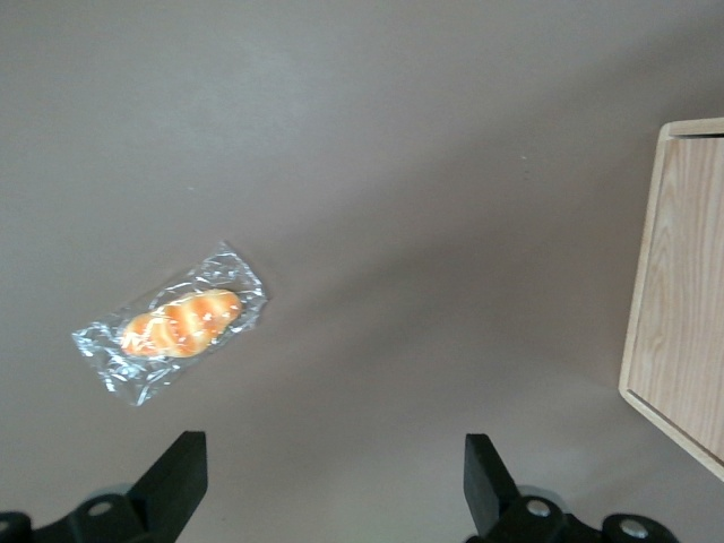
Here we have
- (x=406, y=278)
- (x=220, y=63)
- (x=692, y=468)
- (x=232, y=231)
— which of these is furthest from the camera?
(x=692, y=468)

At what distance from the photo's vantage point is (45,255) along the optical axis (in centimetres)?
43.8

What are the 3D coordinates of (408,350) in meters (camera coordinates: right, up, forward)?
(0.051, -0.084, 0.515)

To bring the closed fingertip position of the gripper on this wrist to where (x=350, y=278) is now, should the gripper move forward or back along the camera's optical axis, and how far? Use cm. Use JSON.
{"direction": "forward", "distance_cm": 31.8}

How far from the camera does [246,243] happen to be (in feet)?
1.498

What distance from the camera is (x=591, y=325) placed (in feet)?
1.755

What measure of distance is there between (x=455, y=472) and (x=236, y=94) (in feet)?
1.701

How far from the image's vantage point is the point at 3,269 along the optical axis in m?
0.437

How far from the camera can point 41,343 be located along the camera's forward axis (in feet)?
1.517

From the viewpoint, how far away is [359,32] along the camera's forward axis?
0.412m

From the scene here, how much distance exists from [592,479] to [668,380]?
8.25 inches

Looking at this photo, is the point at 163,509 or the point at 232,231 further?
the point at 232,231

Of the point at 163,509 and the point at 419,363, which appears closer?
the point at 163,509

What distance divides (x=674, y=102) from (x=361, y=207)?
0.353m

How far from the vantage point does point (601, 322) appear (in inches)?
21.08

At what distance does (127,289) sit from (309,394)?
0.753 ft

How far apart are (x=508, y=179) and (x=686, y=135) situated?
0.184 meters

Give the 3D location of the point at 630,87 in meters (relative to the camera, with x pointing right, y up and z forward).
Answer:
(0.277, 0.199, 0.456)

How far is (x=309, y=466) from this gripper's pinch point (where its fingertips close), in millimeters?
427

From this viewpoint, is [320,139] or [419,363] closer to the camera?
[320,139]

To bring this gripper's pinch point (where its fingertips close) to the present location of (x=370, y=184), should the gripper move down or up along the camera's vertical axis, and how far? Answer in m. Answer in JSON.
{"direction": "up", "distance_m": 0.149}

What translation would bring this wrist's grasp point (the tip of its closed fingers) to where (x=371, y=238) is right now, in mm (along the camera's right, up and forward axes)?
(19, 95, 307)

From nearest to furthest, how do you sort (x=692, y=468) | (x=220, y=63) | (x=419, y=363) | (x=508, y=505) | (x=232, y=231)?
(x=508, y=505)
(x=220, y=63)
(x=232, y=231)
(x=419, y=363)
(x=692, y=468)

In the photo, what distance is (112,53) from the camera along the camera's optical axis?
39.5 centimetres

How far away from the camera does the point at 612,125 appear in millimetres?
465

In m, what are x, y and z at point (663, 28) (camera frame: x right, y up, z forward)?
(0.302, 0.252, 0.443)

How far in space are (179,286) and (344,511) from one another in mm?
361
